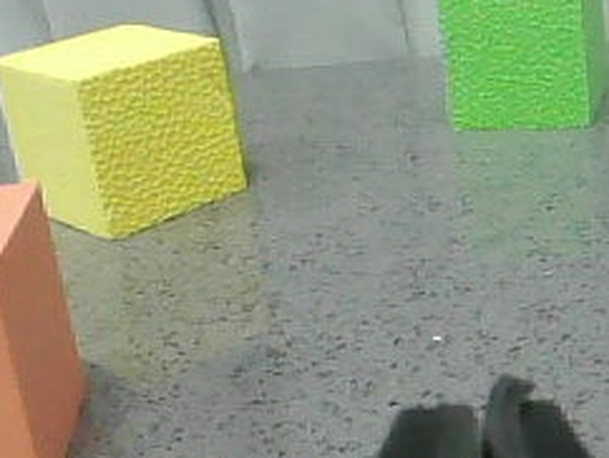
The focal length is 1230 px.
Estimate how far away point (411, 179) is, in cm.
47.3
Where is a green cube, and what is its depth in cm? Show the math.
Location: (519, 16)
Edges: (446, 47), (604, 38)
Span in the image = √((604 - 446)² + (47 - 38)²) = 158 px
True span ≈ 6.8 cm
Distance = focal length · true span / span in the image = 1230 · 6.8 / 158 = 52.9 cm
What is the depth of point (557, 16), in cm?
49.4
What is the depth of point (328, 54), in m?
0.65
